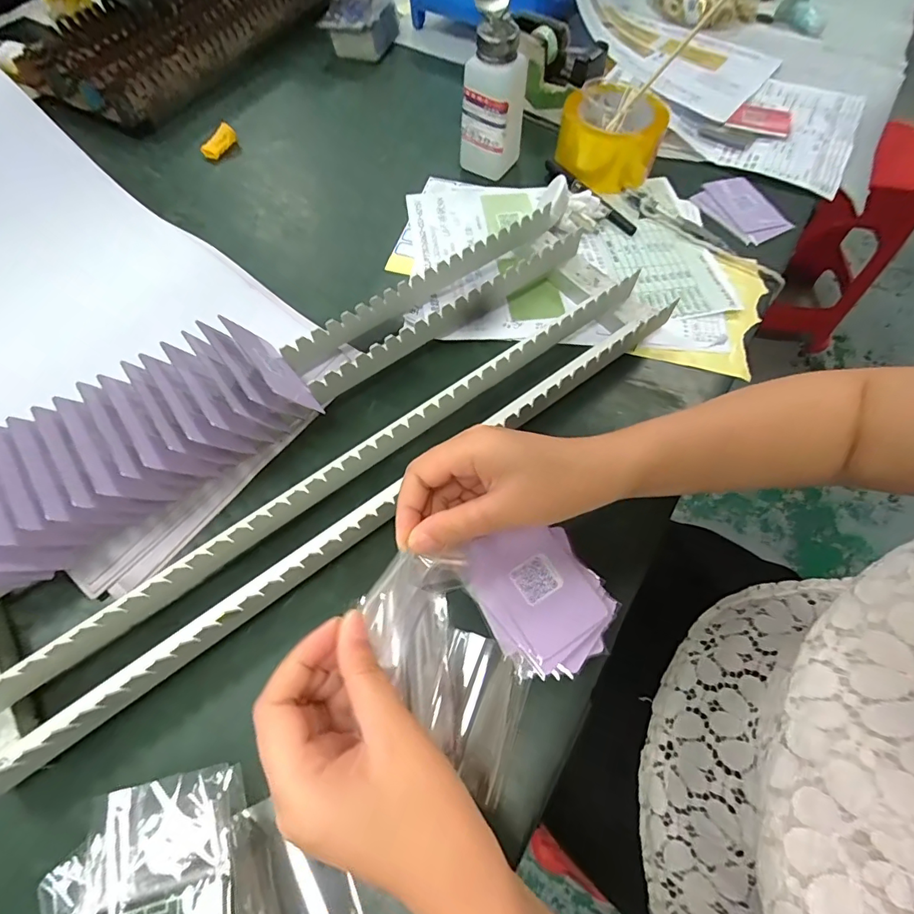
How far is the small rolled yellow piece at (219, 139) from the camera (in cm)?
54.7
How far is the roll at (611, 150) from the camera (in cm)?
52.2
